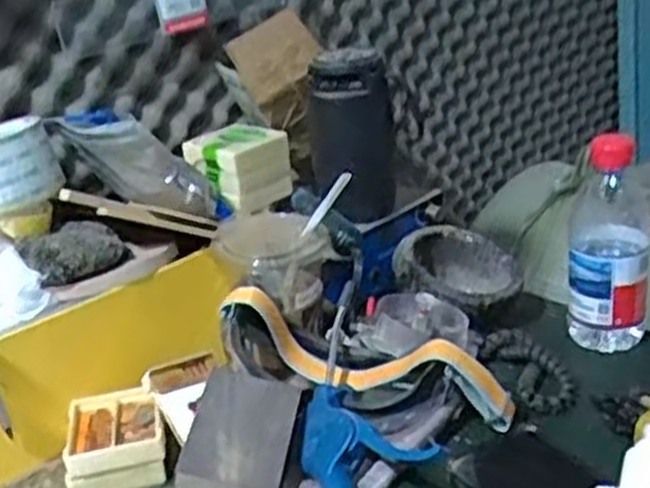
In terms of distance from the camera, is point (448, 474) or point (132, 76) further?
point (132, 76)

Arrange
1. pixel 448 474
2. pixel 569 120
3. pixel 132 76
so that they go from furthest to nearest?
pixel 569 120 > pixel 132 76 > pixel 448 474

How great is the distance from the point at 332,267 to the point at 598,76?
0.86 m

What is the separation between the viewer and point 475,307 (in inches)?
29.63

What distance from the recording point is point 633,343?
746 millimetres

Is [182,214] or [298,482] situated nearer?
[298,482]

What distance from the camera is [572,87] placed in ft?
4.64

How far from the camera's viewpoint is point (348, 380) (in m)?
0.68

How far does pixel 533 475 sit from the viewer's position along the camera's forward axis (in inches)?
23.10

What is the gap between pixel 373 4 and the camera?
1097 millimetres

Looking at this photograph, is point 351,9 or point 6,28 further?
point 351,9

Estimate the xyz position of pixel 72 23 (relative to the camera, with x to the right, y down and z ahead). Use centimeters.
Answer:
(-23.2, -20.2, 80.4)

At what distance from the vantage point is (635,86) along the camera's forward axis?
1.50 meters

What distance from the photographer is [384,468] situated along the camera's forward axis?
59.8 centimetres

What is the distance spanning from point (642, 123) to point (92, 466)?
4.188ft

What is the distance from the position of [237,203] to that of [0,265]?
8.87 inches

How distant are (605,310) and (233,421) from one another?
317mm

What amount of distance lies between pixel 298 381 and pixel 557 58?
889 mm

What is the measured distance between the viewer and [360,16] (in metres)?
1.09

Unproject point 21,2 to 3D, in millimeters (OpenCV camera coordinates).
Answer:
(-267, -212, 770)

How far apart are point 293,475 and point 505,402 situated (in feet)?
0.53

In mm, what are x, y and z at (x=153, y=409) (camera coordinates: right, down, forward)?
(-128, 123, 649)

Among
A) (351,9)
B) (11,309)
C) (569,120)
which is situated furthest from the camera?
(569,120)
